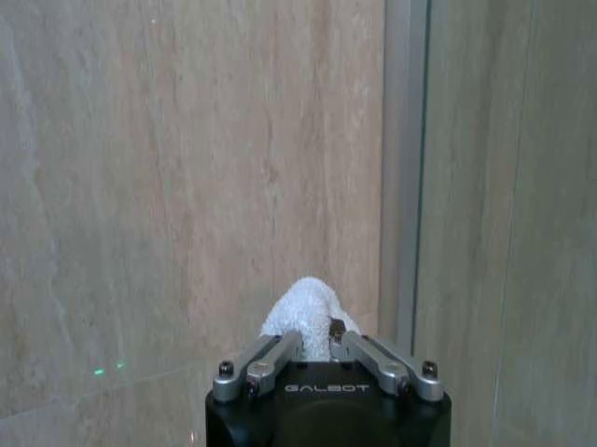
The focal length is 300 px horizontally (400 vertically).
| the point at (120,20) camera depth | 27 cm |
| nearer of the point at (536,75) and the point at (481,396) | the point at (536,75) |
| the point at (549,145)/the point at (298,105) farther from lens | the point at (549,145) |
| viewer distance to the point at (153,225) | 31 cm |
